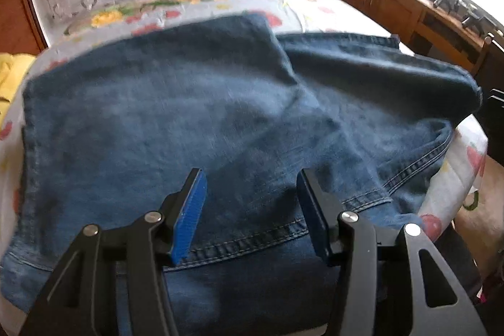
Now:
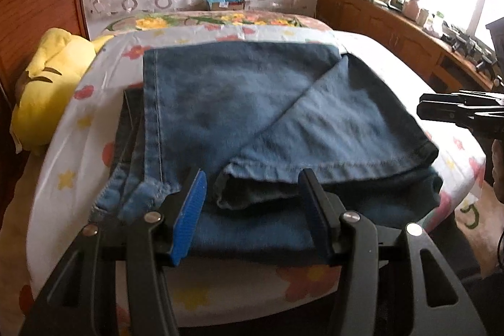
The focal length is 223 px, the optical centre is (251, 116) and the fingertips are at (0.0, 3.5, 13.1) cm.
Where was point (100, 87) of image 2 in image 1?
[16, 122]
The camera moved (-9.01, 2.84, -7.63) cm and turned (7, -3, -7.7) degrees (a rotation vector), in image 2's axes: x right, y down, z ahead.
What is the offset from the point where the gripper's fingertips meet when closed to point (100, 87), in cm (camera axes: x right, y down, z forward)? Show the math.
Same point in image 1: (16, 122)
Lens distortion: too large to triangulate
Depth ≈ 25.8 cm
Right of the camera ≈ -21.2 cm
Down from the camera ≈ -4.2 cm
From the fingertips = (right, down, depth) - fingertips = (-21.2, -4.2, 25.8) - (0.0, 3.5, 13.1) = (-21.2, -7.7, 12.7) cm
Between the fingers? no
